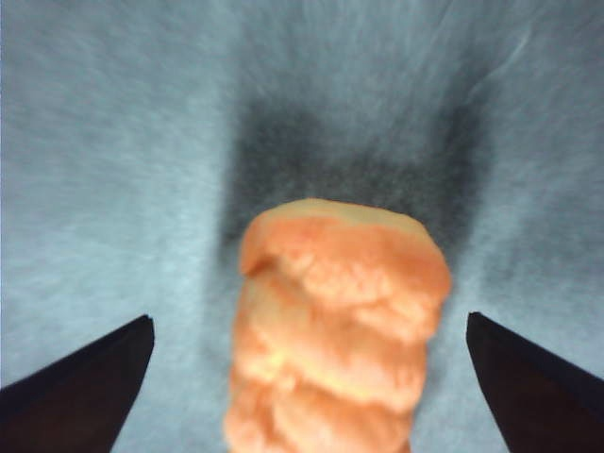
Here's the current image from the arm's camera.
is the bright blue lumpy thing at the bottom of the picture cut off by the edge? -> it is cut off, but it's orange, not blue.
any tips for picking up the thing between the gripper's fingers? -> close the fingers gently on its two sides, since it may be soft and squash easily.
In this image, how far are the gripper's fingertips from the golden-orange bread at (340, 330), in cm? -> about 1.8 cm
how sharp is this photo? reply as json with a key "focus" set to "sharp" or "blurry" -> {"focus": "blurry"}
